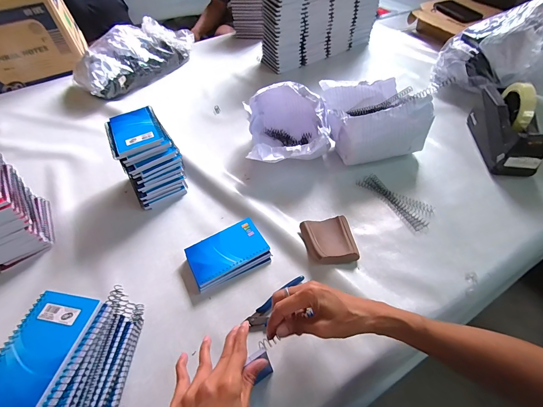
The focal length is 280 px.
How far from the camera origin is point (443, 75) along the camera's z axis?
0.805 metres

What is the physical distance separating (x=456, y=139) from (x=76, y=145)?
98.1 centimetres

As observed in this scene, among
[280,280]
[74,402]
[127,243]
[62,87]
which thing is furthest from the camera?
[62,87]

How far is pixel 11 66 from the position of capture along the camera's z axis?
3.232ft

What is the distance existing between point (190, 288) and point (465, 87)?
86.5cm

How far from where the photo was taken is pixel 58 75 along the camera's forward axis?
105.8 cm

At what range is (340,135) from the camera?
0.613 metres

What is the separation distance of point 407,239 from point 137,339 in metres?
0.472

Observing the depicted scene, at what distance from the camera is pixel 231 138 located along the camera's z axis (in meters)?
0.747

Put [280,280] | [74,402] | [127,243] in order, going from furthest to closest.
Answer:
1. [127,243]
2. [280,280]
3. [74,402]

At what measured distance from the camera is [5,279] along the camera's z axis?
0.511 meters

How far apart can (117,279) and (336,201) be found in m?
0.431

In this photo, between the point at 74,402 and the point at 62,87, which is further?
the point at 62,87

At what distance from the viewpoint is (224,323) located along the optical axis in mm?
432

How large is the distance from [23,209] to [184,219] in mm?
269

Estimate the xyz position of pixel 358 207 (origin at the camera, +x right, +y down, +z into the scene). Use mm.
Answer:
(172, 7, 559)

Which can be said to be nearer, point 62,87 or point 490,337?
point 490,337

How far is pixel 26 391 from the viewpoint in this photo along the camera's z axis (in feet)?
0.936

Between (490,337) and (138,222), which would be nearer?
(490,337)

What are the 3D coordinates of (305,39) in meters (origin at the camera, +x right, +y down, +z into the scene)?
(0.113, -0.543, 0.935)

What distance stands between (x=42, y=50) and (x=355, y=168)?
1.158 meters

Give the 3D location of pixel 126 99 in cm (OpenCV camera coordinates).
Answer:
(-46.5, -33.4, 90.5)

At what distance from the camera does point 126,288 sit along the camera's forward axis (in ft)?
1.567
